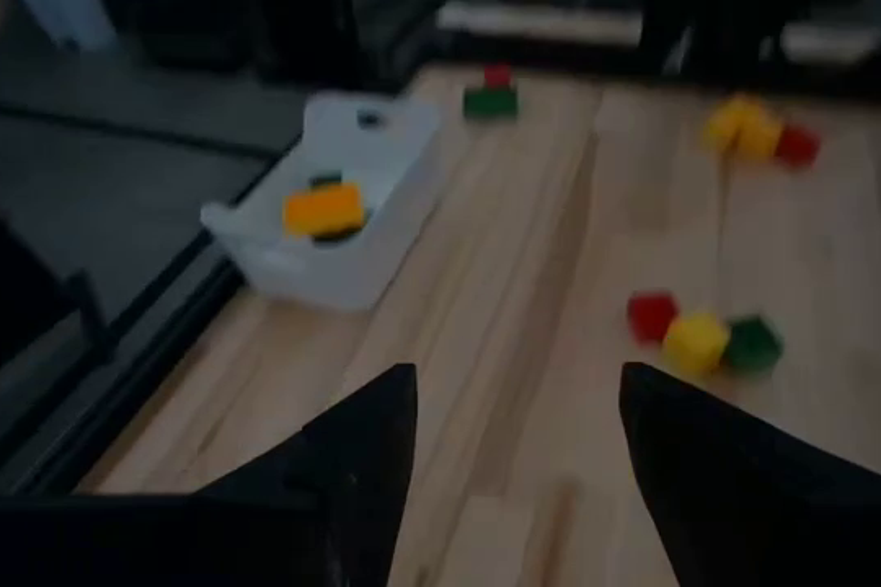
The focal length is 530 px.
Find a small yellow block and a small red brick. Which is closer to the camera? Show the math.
Small yellow block: at (697, 333), depth ≈ 36.5 cm
Small red brick: at (800, 141), depth ≈ 52.1 cm
Compare the depths: 36.5 < 52.1
Answer: small yellow block
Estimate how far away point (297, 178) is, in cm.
50.5
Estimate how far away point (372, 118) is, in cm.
52.3
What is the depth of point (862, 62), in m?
0.58
